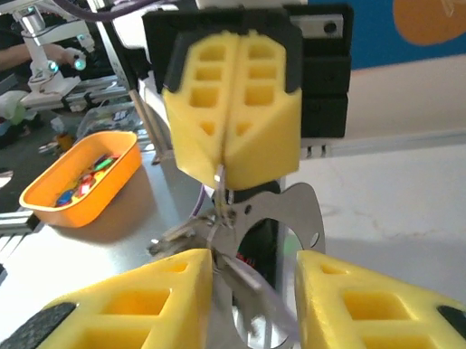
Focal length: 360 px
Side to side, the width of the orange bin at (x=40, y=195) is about 246 millimeters.
